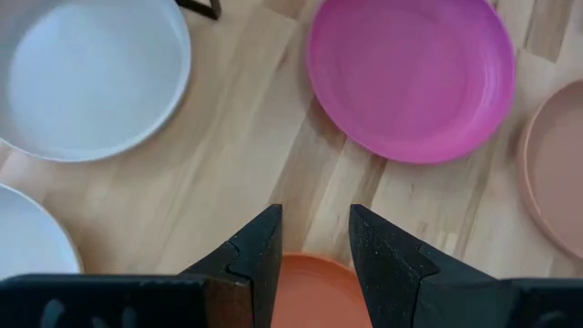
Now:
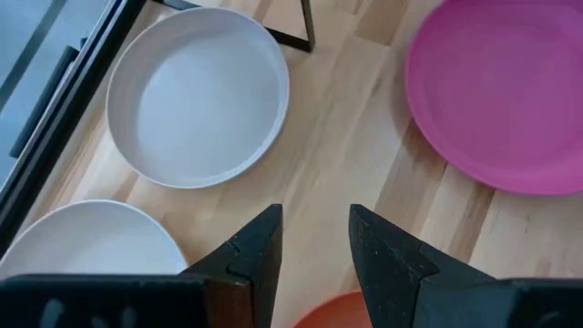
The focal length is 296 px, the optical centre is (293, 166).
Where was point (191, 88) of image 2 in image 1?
[78, 50]
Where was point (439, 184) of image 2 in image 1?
[338, 157]
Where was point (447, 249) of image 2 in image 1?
[344, 216]
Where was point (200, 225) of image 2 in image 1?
[91, 203]
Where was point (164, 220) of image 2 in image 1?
[46, 199]
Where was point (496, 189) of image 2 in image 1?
[387, 160]
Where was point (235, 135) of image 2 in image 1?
[132, 104]
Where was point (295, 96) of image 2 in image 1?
[199, 65]
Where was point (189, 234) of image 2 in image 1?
[77, 213]
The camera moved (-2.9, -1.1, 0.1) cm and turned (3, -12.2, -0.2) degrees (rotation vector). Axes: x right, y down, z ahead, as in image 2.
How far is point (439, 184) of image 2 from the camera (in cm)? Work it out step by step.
Match in image 1: (338, 157)
Lens distortion: small
Without the rotation = (338, 157) rotated by (-3, 12.2, 0.2) degrees = (406, 173)
Disparity in x = 406 - 439 = -33 px
Pixels from centre = 406 - 293 = 113 px
Depth = (focal length * move right - pixels from centre * move ahead) / disparity = (296 * (-2.9) - 113 * 0.1) / (-33) = (-858.4 - 11.3) / (-33) = -869.7 / (-33) = 26.4 cm
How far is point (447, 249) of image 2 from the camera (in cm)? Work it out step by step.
Match in image 1: (344, 216)
Lens distortion: small
Without the rotation = (344, 216) rotated by (-3, 12.2, 0.2) degrees = (413, 236)
Disparity in x = 413 - 447 = -34 px
Pixels from centre = 413 - 293 = 120 px
Depth = (focal length * move right - pixels from centre * move ahead) / disparity = (296 * (-2.9) - 120 * 0.1) / (-34) = (-858.4 - 12) / (-34) = -870.4 / (-34) = 25.6 cm
